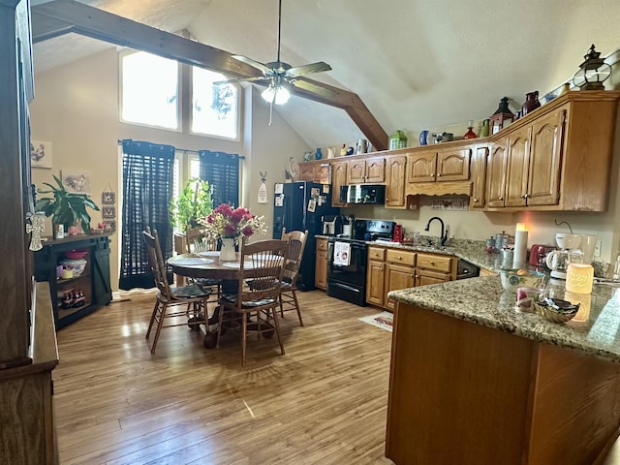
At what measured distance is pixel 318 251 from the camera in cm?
552

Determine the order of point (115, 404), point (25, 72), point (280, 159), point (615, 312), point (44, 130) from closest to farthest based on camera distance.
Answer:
point (615, 312), point (25, 72), point (115, 404), point (44, 130), point (280, 159)

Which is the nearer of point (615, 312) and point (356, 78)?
point (615, 312)

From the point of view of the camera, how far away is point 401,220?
16.3ft

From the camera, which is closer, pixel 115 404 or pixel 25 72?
pixel 25 72

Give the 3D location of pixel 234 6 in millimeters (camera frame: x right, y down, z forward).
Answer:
(-885, -2667, 4012)

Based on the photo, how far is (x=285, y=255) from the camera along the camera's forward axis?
9.80ft

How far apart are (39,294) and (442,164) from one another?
401 centimetres

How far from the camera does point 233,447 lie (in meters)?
1.83

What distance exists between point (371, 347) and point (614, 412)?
5.87 feet

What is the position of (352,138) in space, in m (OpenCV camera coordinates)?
(0.68, -1.53, 5.51)

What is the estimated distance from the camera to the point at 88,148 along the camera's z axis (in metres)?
4.36

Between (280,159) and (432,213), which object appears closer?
(432,213)

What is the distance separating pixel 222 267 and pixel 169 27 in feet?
11.9

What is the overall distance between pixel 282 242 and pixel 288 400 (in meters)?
1.20

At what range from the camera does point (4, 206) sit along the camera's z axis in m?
0.90

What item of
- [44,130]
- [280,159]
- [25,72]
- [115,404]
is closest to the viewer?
[25,72]

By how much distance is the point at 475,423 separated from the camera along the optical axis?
1369 mm

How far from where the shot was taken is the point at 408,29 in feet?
10.7

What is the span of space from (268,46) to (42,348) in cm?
439

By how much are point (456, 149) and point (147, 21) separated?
3737 mm

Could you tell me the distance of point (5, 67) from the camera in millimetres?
879

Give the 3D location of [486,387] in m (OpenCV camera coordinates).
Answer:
(0.69, 0.61, 1.33)
